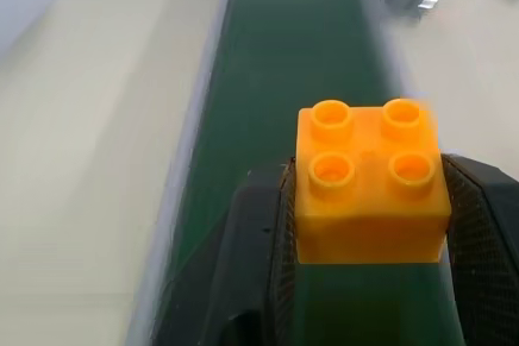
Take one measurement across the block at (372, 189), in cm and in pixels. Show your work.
Real size ≈ 3.4 cm
Edge pixels: (371, 108), (373, 263)
Size in pixels = sqrt((373 - 371)^2 + (263 - 108)^2) = 155 px
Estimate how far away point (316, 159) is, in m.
0.09
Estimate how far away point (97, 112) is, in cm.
30.7
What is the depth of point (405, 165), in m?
0.09
